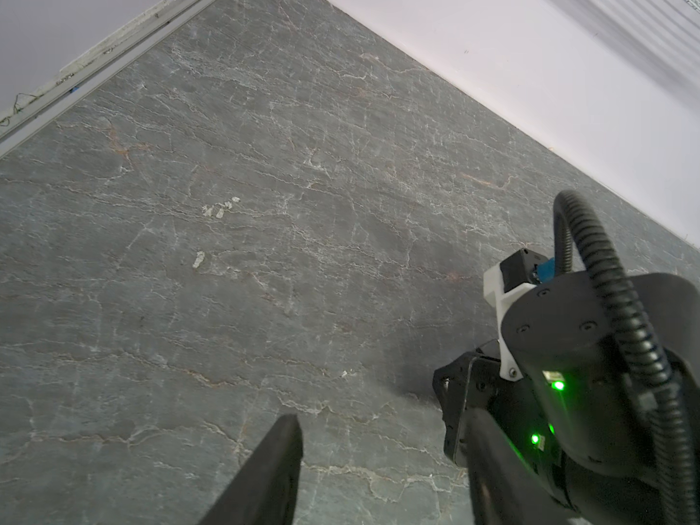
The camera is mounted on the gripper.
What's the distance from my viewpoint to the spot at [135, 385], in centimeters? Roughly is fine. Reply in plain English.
Measured from the camera, the spot at [135, 385] is 25 cm away.
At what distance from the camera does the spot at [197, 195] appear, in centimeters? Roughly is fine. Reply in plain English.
Along the camera's viewing axis, the spot at [197, 195] is 33 cm out.
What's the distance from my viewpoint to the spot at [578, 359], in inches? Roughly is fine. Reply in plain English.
The camera sees the spot at [578, 359] at a depth of 4 in.
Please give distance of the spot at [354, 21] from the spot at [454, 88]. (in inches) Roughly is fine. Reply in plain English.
distance from the spot at [354, 21] to the spot at [454, 88] is roughly 8 in
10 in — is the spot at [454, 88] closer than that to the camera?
No.
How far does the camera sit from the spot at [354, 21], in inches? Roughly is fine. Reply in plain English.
The camera is separated from the spot at [354, 21] by 21 in.
